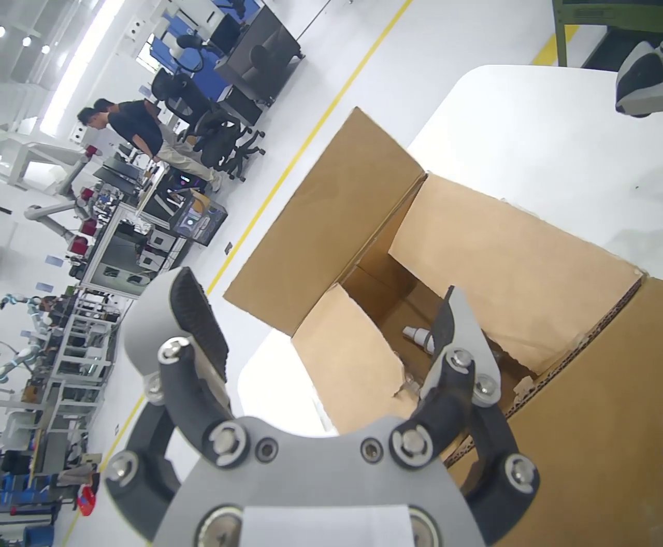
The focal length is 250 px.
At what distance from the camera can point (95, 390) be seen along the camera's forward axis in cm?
387.3

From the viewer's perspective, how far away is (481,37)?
4.271ft

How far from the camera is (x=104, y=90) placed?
4.161 meters

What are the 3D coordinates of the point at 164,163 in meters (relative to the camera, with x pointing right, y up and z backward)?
(-1.805, 1.283, -2.752)

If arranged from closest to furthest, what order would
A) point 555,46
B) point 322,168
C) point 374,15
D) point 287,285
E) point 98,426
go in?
1. point 322,168
2. point 287,285
3. point 555,46
4. point 374,15
5. point 98,426

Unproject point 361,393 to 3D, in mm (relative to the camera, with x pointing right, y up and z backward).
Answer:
(43, -127, -265)

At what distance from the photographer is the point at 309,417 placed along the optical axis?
505 mm

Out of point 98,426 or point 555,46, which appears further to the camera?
point 98,426

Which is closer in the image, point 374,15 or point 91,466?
point 374,15

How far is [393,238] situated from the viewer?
34.5 cm

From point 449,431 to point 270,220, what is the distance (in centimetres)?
215.0

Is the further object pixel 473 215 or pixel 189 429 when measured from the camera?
pixel 473 215

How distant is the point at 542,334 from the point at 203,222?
2.998 m

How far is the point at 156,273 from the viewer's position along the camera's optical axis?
3.184 meters

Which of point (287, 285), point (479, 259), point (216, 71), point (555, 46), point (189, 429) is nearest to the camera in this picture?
point (189, 429)

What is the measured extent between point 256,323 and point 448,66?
204.0 centimetres

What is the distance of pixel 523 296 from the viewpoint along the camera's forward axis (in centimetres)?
20.7

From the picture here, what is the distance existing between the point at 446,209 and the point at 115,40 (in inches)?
269.33

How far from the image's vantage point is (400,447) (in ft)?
0.186

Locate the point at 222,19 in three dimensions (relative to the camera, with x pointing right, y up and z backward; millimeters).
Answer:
(-1138, 2911, -2592)

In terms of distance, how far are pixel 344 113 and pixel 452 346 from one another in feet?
7.431

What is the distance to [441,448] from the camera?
0.198 ft

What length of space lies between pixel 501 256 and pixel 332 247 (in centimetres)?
18.7
